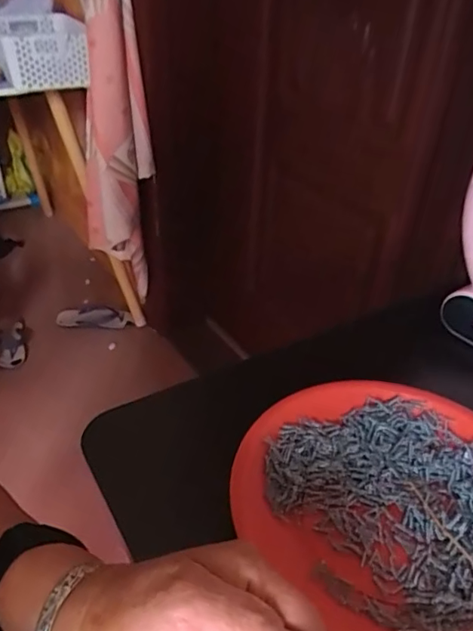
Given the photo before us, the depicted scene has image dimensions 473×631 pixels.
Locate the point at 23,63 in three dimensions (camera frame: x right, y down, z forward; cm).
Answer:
(-43.7, -51.4, 111.7)

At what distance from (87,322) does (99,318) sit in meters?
0.04

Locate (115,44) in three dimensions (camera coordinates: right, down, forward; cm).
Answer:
(-25.0, -55.6, 112.4)

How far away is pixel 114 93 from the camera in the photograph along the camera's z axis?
3.829 ft

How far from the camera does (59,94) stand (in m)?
1.34

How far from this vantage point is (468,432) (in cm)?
36.5

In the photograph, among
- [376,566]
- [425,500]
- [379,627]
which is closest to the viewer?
[379,627]

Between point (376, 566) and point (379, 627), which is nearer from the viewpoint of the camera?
point (379, 627)

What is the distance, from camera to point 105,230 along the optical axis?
1352mm

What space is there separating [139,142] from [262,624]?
46.44 inches

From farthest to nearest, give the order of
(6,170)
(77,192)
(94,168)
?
(6,170), (77,192), (94,168)

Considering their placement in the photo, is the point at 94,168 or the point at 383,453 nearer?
the point at 383,453

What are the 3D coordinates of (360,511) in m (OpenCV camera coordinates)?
(0.079, 0.124, 0.329)

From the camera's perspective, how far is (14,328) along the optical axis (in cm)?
163.0

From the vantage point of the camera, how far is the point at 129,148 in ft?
4.09

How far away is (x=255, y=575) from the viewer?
0.22 meters

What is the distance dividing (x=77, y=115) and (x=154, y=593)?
1333mm

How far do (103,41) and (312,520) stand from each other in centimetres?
109.4

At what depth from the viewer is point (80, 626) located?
213 mm

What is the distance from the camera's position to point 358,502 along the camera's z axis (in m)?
0.33

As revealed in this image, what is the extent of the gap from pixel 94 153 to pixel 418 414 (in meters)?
1.11

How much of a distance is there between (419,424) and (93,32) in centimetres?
106.1
